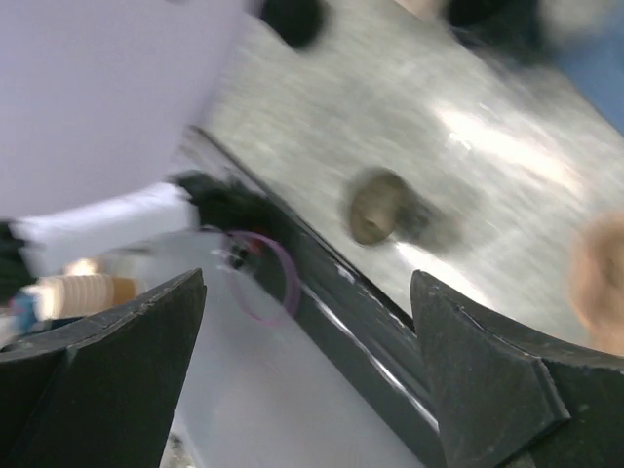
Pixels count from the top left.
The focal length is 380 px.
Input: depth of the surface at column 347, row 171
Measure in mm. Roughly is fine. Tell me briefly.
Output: 560 millimeters, roughly.
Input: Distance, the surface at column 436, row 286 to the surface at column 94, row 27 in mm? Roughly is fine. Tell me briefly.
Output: ~739 millimeters
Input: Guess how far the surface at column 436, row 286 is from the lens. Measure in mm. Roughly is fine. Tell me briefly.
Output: The depth is 123 millimeters.
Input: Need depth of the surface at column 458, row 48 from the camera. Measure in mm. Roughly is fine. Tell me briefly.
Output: It's roughly 470 millimeters from the lens.
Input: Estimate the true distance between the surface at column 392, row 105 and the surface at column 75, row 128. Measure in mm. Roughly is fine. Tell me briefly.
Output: ~570 millimeters
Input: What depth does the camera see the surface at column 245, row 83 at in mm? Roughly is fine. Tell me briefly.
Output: Its depth is about 730 millimeters.
